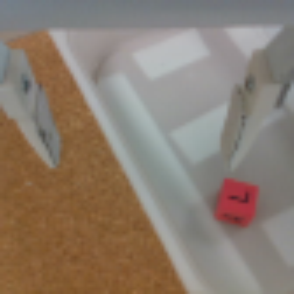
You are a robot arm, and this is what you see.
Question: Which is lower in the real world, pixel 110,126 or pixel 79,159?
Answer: Pixel 79,159

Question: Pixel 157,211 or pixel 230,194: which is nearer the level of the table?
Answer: Pixel 230,194

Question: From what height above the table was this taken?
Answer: 39.1 cm

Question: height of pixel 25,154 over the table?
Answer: 0.0 cm

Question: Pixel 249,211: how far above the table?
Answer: 4.0 cm

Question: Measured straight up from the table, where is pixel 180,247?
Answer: 9.3 cm

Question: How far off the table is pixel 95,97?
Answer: 9.5 cm

